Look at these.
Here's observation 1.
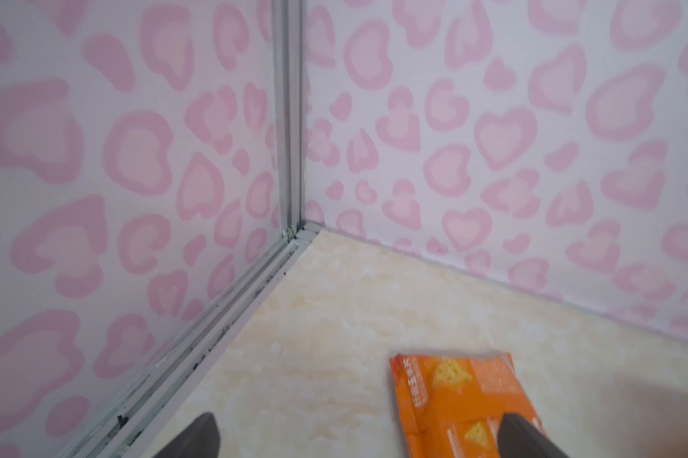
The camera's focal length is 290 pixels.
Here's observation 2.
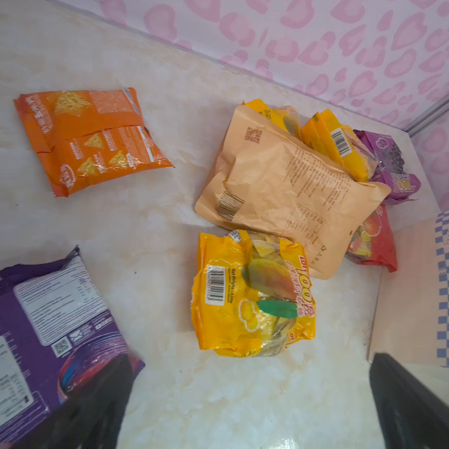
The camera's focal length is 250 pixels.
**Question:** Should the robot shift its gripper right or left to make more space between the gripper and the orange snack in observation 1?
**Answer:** left

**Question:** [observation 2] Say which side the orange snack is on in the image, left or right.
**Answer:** left

